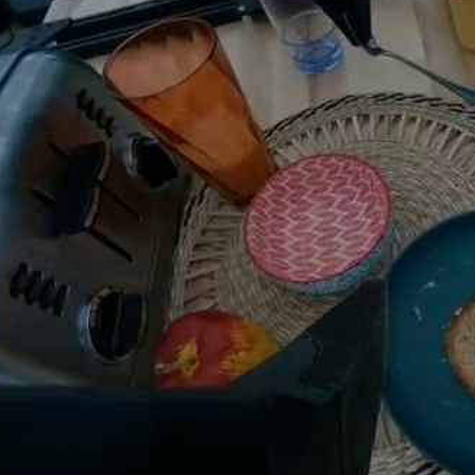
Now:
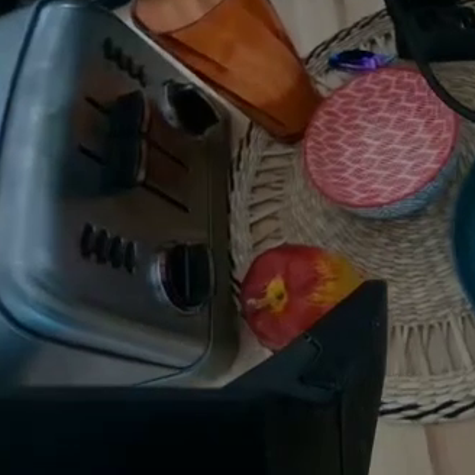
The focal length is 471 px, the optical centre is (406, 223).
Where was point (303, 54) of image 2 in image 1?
[267, 126]
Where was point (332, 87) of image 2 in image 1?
[289, 160]
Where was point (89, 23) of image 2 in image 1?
[66, 74]
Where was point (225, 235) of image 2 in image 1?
[164, 287]
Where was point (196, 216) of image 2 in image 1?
[136, 264]
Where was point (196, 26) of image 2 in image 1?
[167, 95]
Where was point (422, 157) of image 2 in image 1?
[358, 238]
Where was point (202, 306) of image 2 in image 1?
[127, 356]
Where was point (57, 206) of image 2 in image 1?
out of view
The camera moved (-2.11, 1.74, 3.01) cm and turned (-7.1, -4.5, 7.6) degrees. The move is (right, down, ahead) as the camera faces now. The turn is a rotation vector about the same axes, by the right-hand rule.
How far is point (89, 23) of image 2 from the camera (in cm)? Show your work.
Match in image 1: (66, 74)
Lens distortion: too large to triangulate
Estimated depth ≈ 32.2 cm
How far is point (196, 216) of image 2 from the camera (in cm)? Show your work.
Match in image 1: (136, 264)
Lens distortion: small
With the camera's turn undone = (136, 264) rotated by (7.1, 4.5, -7.6) degrees = (188, 237)
Shift in y = 237 - 216 = 21 px
Pixels from centre = 237 - 223 = 14 px
Depth = (focal length * move down - pixels from centre * move ahead) / shift = (471 * 1.74 - 14 * 3.01) / 21 = (819.54 - 42.14) / 21 = 777.4 / 21 = 37.0 cm
